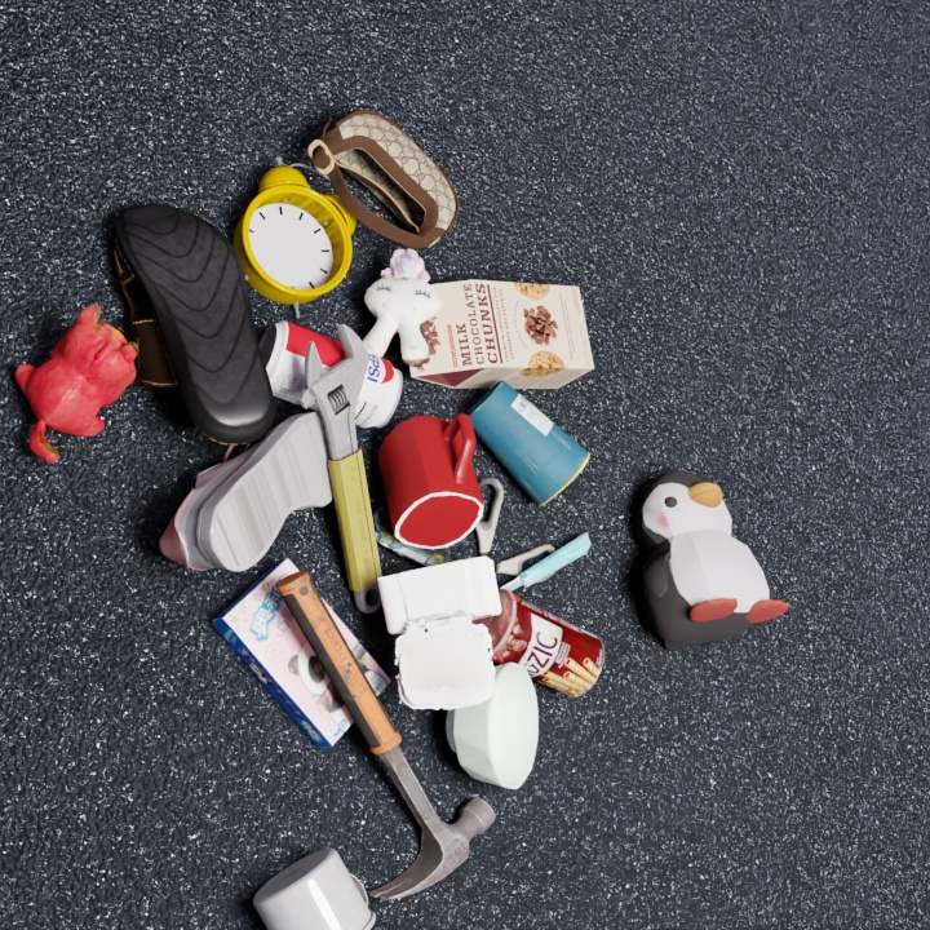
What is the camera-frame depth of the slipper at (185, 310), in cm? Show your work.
Edge pixels: (164, 205), (220, 443)
Real span parallel to the image plane ~ 22.3 cm
Span in the image = sqrt((220 - 164)**2 + (443 - 205)**2) = 244 px
Focal length ~ 1190 px
Depth = focal length * real span / span in the image = 1190 * 22.3 / 244 = 108.8 cm
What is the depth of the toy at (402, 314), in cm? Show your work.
Edge pixels: (407, 247), (407, 364)
Real span parallel to the image plane ~ 11.6 cm
Span in the image = 364 - 247 = 117 px
Depth = focal length * real span / span in the image = 1190 * 11.6 / 117 = 118.0 cm
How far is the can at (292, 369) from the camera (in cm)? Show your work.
Edge pixels: (260, 350), (398, 404)
Real span parallel to the image plane ~ 14.3 cm
Span in the image = sqrt((398 - 260)**2 + (404 - 350)**2) = 148 px
Depth = focal length * real span / span in the image = 1190 * 14.3 / 148 = 115.0 cm
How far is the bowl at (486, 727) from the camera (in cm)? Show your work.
Edge pixels: (507, 663), (507, 789)
Real span parallel to the image plane ~ 11.9 cm
Span in the image = 789 - 663 = 126 px
Depth = focal length * real span / span in the image = 1190 * 11.9 / 126 = 112.4 cm
